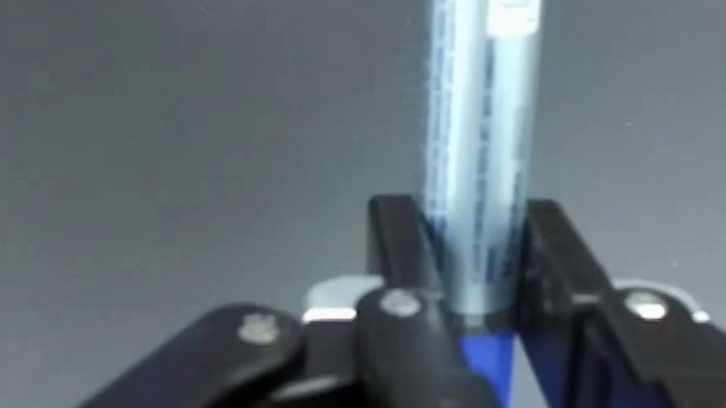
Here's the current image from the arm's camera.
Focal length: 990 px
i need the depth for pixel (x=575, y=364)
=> approx. 14.2 centimeters
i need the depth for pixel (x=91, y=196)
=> approx. 36.3 centimeters
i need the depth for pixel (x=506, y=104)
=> approx. 15.3 centimeters
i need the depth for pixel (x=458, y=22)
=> approx. 14.9 centimeters
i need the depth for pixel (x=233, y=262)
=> approx. 35.2 centimeters
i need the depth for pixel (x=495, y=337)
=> approx. 16.6 centimeters
